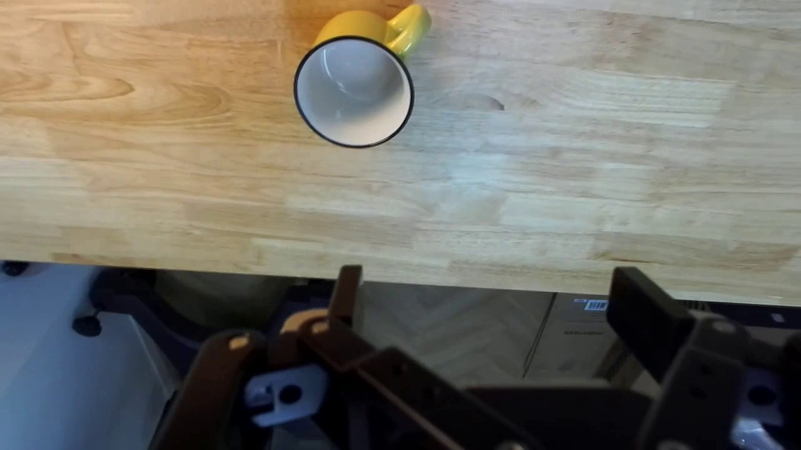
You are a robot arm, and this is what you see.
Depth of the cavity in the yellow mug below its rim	82 millimeters
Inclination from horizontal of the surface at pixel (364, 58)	1°
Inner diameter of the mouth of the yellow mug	88 millimeters
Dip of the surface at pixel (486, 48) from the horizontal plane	0°
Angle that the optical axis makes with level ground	48°
